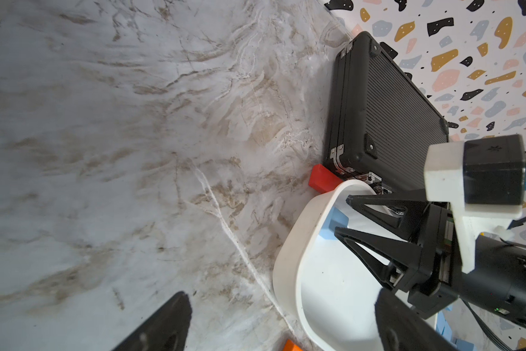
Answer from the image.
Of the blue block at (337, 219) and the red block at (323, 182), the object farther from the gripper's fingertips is the red block.
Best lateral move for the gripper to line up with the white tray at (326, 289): right.
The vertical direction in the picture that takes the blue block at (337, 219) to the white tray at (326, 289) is down.
